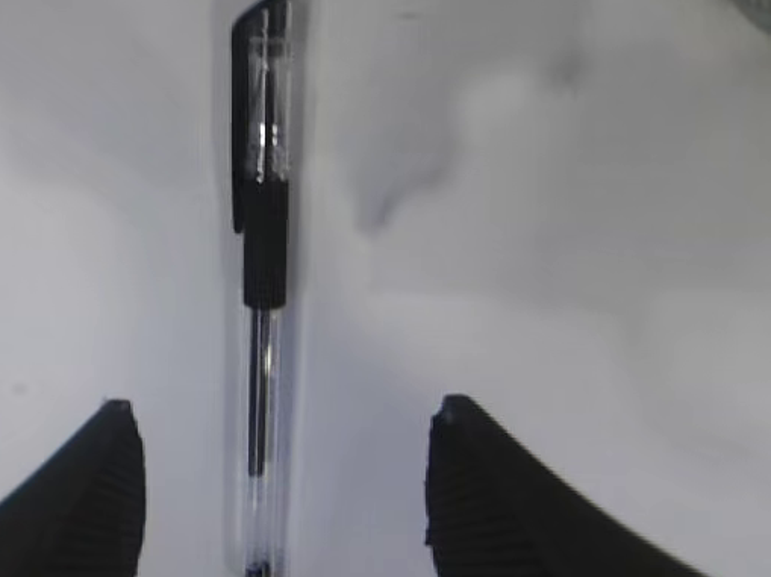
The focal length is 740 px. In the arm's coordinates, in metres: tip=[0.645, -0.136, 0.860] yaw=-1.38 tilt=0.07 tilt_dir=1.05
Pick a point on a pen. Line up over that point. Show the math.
Pen: at (261, 34)
Where the gripper would land: (291, 283)
Gap right in the image ~ -0.007 m
Gap up in the image ~ 0.055 m
Image right, in the arm's axes = (cos(yaw), sin(yaw)) = (cos(-1.38), sin(-1.38)) = (0.190, -0.982)
Image up, in the arm's axes = (-sin(yaw), cos(yaw)) = (0.982, 0.190)
Move = gap right * image right + gap up * image up = -0.007 * (0.190, -0.982) + 0.055 * (0.982, 0.190) = (0.053, 0.017) m
New position = tip + move = (0.645, -0.136) + (0.053, 0.017) = (0.698, -0.119) m
Length of the move = sqrt(0.053**2 + 0.017**2) = 0.056 m
Already lined up (within 0.02 m)? 0.056 >= 0.02, so no
